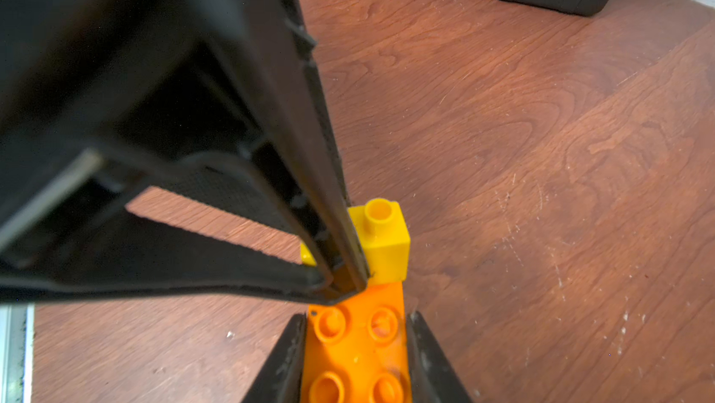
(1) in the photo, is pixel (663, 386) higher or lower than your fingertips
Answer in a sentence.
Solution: Pixel (663, 386) is lower in the photo.
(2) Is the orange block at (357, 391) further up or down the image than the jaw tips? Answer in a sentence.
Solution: In the image, the orange block at (357, 391) appears further down.
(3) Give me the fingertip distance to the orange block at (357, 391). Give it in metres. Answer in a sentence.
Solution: From the end effector fingertips to the orange block at (357, 391) it is 0.018m.
